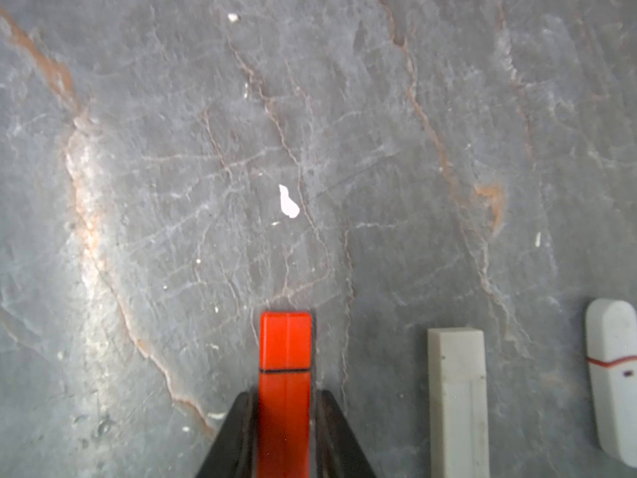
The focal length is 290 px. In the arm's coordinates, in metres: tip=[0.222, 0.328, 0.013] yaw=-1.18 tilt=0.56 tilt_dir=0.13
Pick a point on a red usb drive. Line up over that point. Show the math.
Red usb drive: pixel (285, 386)
Spot straight below the gripper: (286, 404)
Error right in the image ≈ -0.001 m
Error up in the image ≈ 0.007 m
Image right, in the arm's axes = (cos(yaw), sin(yaw)) = (cos(-1.18), sin(-1.18)) = (0.381, -0.925)
Image up, in the arm's axes = (-sin(yaw), cos(yaw)) = (0.925, 0.381)
Move = error right * image right + error up * image up = -0.001 * (0.381, -0.925) + 0.007 * (0.925, 0.381) = (0.006, 0.004) m
New position = tip + move = (0.222, 0.328) + (0.006, 0.004) = (0.228, 0.332) m
Length of the move = sqrt(0.006^2 + 0.004^2) = 0.007 m
Lined up to begin with (within 0.02 m)? 0.007 < 0.02, so yes
